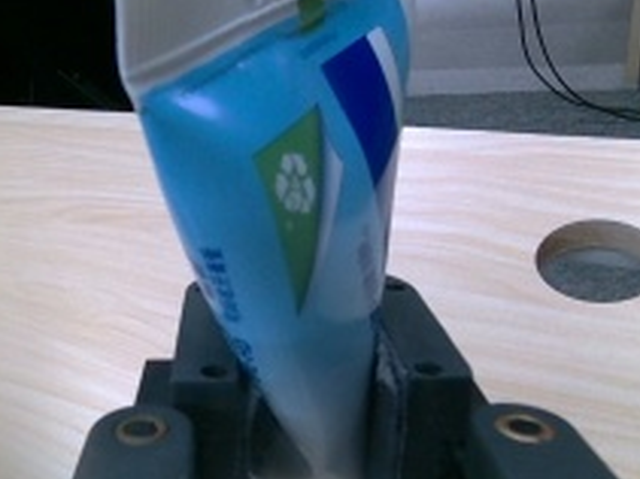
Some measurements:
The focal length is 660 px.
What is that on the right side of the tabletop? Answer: It's a round hole cut through the wood-look surface.
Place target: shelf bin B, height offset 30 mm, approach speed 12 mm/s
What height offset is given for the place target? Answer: 30 mm
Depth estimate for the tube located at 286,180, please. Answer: 2.6 inches
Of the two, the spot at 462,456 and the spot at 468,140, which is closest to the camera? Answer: the spot at 462,456
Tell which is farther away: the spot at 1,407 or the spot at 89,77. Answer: the spot at 89,77
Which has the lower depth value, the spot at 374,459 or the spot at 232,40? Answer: the spot at 232,40
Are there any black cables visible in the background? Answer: Yes, at the upper right.
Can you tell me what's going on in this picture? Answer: A dark gripper is holding a squeezable blue tube above a light wood-grain table, with some carpet and cables in the background.
